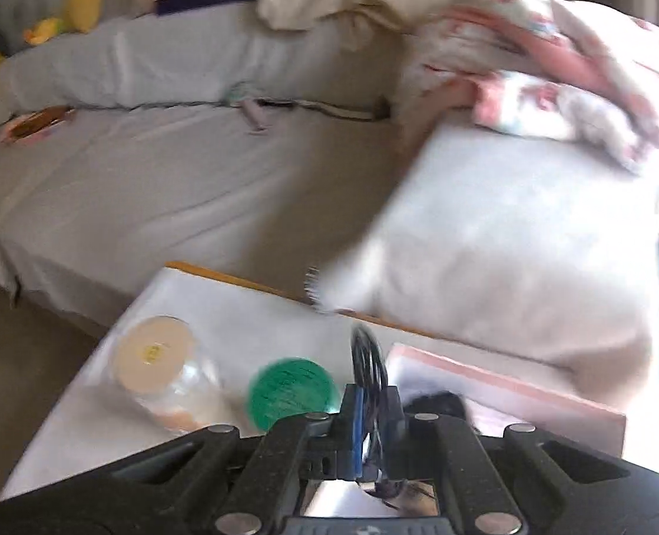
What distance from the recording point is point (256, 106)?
95.9cm

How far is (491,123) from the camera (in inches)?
16.13

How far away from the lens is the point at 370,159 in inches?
30.46

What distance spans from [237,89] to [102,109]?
601mm

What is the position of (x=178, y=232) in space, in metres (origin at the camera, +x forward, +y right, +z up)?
(0.706, -0.253, 0.060)

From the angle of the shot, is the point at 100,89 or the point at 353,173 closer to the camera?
the point at 353,173

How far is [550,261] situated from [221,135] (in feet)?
2.603

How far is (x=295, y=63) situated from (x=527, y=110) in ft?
2.231

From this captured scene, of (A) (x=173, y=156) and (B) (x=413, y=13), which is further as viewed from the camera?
(A) (x=173, y=156)

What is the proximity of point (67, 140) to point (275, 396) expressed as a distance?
4.049ft

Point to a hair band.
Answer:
[367, 359]

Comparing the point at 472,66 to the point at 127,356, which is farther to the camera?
the point at 472,66

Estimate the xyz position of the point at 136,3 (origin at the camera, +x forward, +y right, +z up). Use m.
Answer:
(1.073, -0.605, 0.810)

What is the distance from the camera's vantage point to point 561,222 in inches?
12.69

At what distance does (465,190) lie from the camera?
363 mm

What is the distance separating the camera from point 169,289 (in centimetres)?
51.4

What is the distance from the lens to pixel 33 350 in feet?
3.789

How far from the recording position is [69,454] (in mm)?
371
